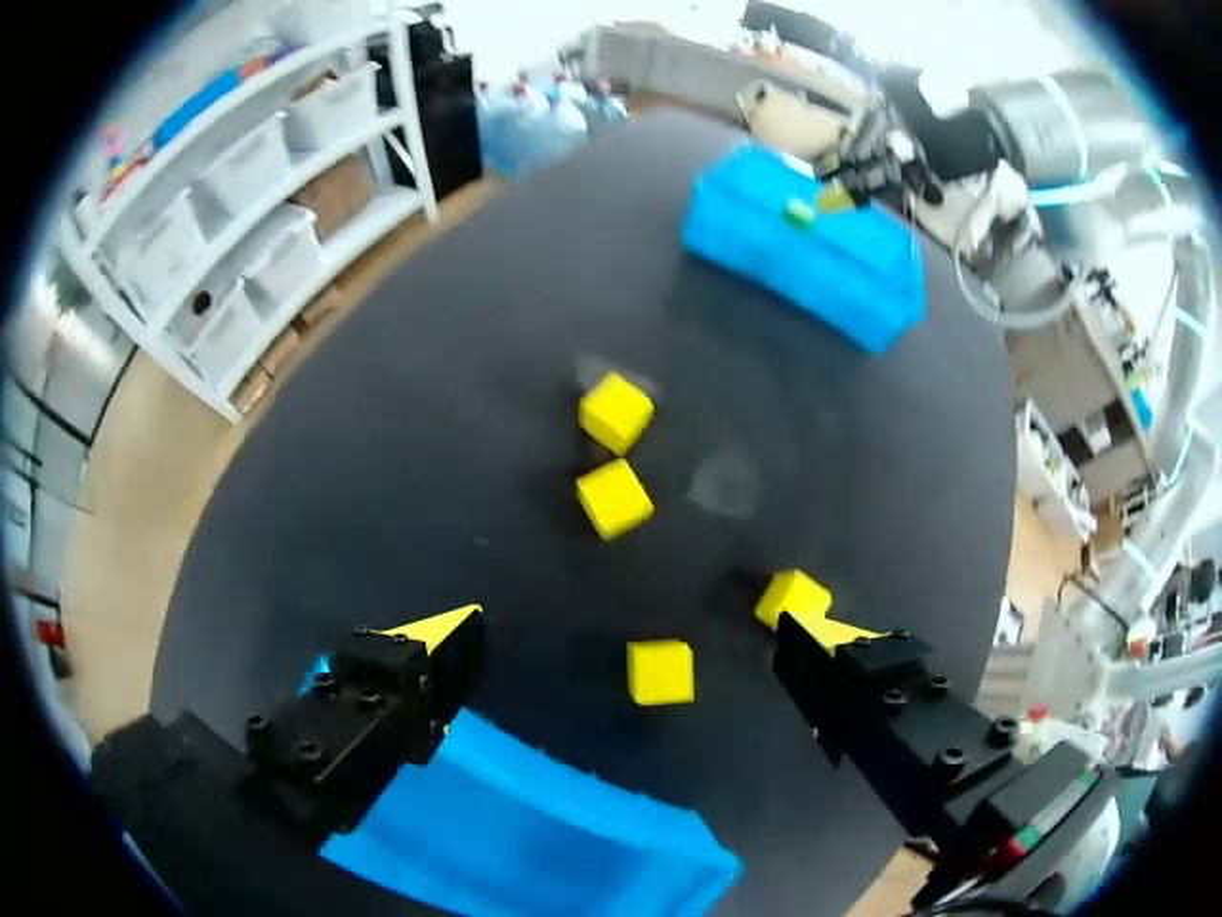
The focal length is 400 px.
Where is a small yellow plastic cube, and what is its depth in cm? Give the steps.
Position in the image: (617, 505)
Edges: (599, 469), (629, 529)
Span in pixels = √((629 - 599)² + (529 - 469)²) = 67 px
Actual span ≈ 3.7 cm
Distance = focal length · actual span / span in pixels = 400 · 3.7 / 67 = 22.1 cm
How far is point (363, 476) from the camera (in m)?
0.230
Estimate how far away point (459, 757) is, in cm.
13.0
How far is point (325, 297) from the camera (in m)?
1.046
